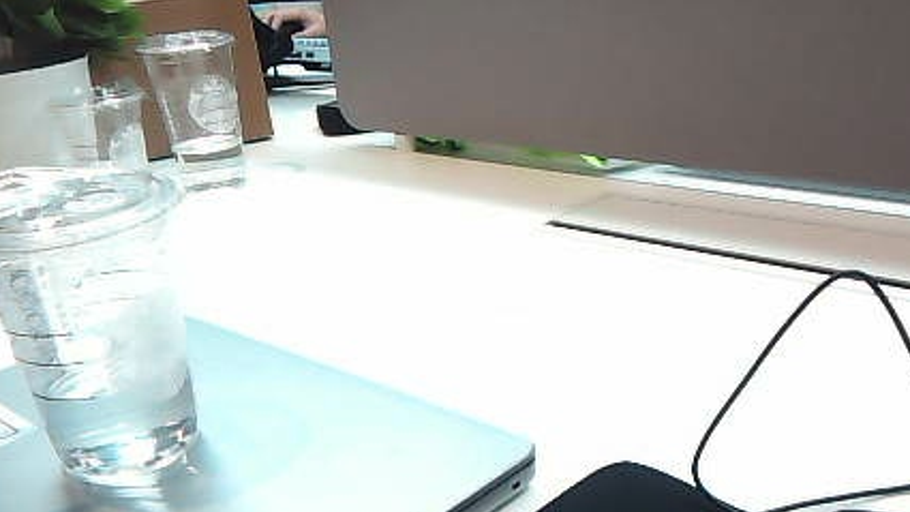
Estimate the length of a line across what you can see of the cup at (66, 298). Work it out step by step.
Physical size: about 13.9 cm
Edge pixels: (57, 170), (80, 478)
Size in the image = sqrt((80 - 57)^2 + (478 - 170)^2) = 309 px
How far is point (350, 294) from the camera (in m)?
0.699
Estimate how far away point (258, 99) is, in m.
1.164
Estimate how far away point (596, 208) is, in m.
0.821
